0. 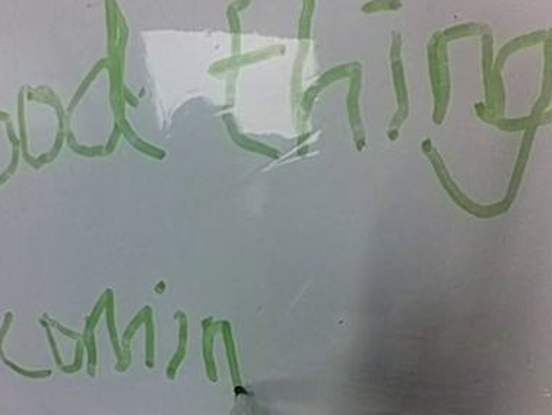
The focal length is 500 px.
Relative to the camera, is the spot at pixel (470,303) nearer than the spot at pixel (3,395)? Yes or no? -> yes
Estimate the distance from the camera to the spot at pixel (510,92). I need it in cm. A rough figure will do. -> 11 centimeters
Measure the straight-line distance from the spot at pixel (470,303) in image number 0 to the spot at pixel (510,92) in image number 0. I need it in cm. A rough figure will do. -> 5 centimeters
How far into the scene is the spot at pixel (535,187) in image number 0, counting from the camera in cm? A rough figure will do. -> 11 centimeters
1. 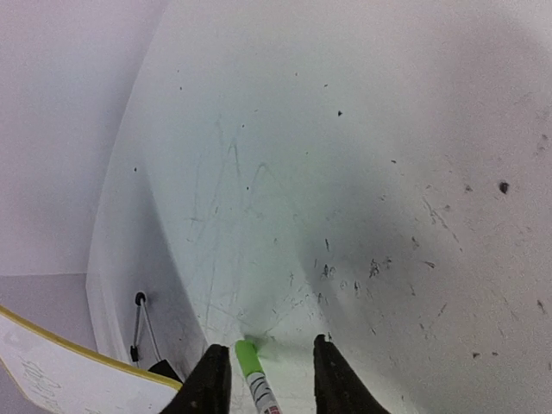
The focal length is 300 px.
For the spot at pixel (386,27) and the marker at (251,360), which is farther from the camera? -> the marker at (251,360)
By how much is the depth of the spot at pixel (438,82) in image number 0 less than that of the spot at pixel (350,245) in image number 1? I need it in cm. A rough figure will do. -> 2 centimeters
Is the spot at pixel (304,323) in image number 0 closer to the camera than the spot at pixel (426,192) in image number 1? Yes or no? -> no
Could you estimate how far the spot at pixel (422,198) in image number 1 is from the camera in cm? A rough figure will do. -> 11 centimeters
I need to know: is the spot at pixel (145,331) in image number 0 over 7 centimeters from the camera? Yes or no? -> yes
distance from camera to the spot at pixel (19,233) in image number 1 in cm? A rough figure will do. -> 60 centimeters
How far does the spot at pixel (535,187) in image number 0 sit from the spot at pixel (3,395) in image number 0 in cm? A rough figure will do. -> 19 centimeters
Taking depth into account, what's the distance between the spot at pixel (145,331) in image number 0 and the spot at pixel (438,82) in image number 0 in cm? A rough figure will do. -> 10 centimeters
